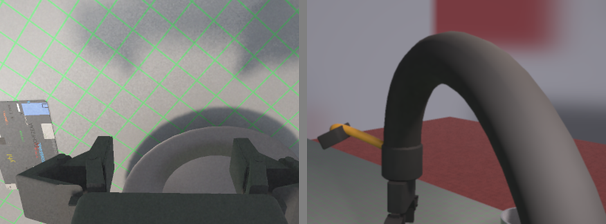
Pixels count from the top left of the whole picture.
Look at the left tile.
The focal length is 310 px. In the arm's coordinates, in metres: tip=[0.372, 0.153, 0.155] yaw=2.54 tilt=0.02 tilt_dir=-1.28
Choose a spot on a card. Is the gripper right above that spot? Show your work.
Card: pixel (19, 135)
Spot straight below the gripper: (169, 101)
Gap right in the picture ≈ -0.124 m
Gap up in the picture ≈ -0.032 m
Picture right, in the arm's axes = (cos(yaw), sin(yaw)) = (cos(2.54), sin(2.54)) = (-0.824, 0.566)
Picture up, in the arm's axes = (-sin(yaw), cos(yaw)) = (-0.566, -0.824)
Move = gap right × picture right + gap up × picture up = -0.124 × (-0.824, 0.566) + (-0.032) × (-0.566, -0.824) = (0.120, -0.044) m
Goal = tip + move = (0.372, 0.153) + (0.120, -0.044) = (0.492, 0.109) m
Distance to move = √(0.120² + (-0.044)²) = 0.128 m
Lined up (within 0.02 m)? 0.128 ≥ 0.02, so no
